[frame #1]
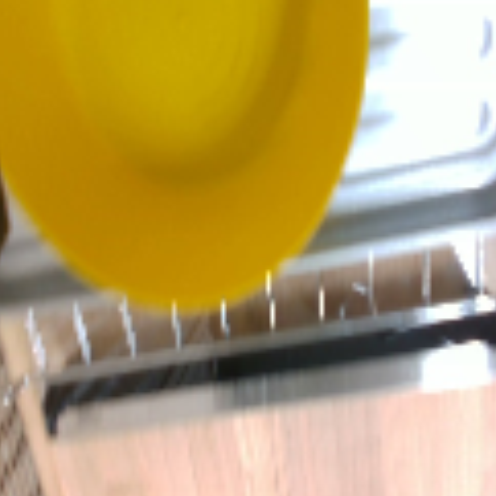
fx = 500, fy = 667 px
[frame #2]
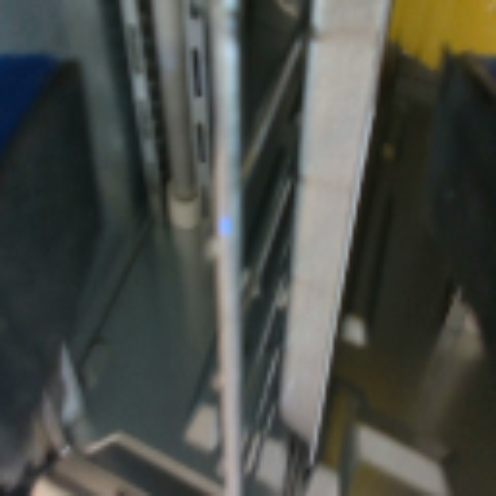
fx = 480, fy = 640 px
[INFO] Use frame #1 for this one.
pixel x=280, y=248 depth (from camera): 6 inches
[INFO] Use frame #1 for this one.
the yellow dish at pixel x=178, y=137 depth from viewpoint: 7 inches
